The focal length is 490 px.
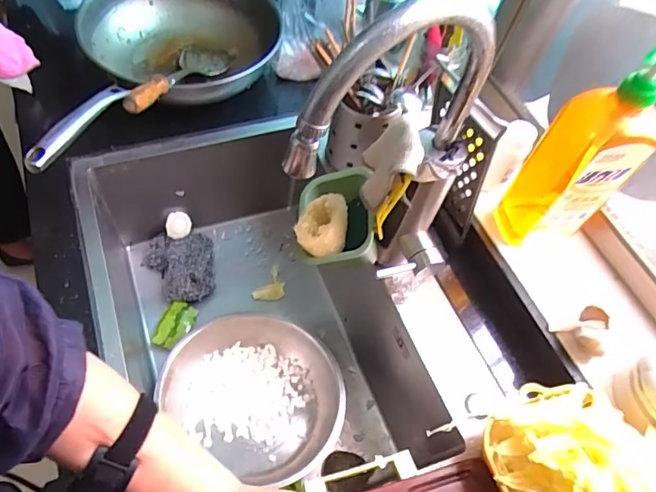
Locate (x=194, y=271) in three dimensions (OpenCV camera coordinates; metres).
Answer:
(-0.238, 0.046, 0.833)

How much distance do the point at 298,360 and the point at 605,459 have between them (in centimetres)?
45.7

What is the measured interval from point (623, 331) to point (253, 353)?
0.525m

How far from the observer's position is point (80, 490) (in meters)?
0.376

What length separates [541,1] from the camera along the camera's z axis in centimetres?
68.9

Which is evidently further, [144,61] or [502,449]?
[144,61]

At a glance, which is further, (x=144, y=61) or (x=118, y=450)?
(x=144, y=61)

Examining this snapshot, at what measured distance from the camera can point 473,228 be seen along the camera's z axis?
683mm

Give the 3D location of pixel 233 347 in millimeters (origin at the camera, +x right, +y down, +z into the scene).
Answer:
(-160, 169, 790)

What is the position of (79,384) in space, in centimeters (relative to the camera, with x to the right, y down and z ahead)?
(-19.0, 10.6, 35.1)

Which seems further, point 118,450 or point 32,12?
point 32,12

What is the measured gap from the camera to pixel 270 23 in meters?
0.879

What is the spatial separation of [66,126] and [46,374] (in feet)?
1.206

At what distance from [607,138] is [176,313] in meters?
0.654

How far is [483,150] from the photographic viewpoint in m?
0.544

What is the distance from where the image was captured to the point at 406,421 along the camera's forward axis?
78.6 centimetres

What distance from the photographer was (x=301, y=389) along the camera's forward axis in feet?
2.557

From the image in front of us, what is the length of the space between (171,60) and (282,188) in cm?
30.0

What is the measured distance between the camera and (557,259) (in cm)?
67.3

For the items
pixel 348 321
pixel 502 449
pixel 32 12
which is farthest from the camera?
pixel 32 12

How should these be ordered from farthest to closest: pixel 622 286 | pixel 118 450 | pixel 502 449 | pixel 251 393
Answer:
1. pixel 251 393
2. pixel 622 286
3. pixel 502 449
4. pixel 118 450

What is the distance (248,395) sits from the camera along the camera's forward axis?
75.6 cm

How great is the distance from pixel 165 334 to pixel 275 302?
0.210 meters
